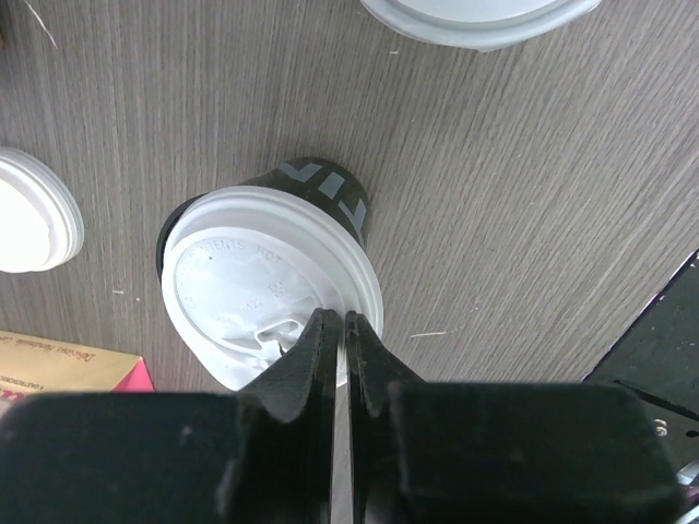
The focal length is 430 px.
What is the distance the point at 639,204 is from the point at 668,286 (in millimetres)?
52

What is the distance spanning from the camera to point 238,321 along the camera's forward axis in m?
0.156

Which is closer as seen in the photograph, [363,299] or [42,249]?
[363,299]

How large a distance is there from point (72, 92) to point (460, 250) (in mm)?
252

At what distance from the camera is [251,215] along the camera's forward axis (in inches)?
5.50

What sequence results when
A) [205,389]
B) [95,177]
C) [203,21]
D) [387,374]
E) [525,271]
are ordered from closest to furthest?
[387,374] < [203,21] < [525,271] < [95,177] < [205,389]

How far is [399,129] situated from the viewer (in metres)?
0.220

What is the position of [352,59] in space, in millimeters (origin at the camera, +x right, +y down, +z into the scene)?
(1, -100, 209)

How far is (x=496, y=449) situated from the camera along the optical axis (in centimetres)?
3.1

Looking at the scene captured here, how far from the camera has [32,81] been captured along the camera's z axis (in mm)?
261

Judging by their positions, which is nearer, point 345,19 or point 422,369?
point 345,19

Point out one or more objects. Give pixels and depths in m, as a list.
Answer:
- round white plastic lid (262,278): 0.143 m

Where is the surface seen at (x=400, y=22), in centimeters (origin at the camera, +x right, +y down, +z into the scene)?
(1.3, -6.3, 11.1)

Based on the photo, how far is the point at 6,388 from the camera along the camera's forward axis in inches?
13.73

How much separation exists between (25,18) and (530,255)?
1.031 feet

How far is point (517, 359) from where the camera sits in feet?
0.899

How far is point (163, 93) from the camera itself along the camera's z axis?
243 mm

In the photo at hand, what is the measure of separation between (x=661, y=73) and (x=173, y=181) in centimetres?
26.3
